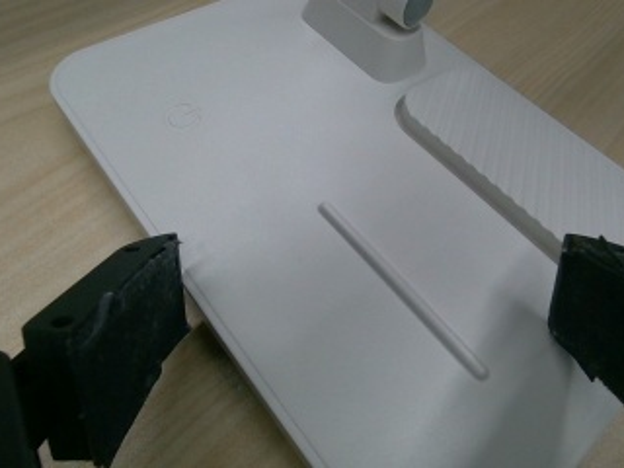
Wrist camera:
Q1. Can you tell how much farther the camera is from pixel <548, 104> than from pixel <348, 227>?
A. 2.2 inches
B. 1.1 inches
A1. A

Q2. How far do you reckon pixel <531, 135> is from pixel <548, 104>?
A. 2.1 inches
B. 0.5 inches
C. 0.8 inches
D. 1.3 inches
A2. A

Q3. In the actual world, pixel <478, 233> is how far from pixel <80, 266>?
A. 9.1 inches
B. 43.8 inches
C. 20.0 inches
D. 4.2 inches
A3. D

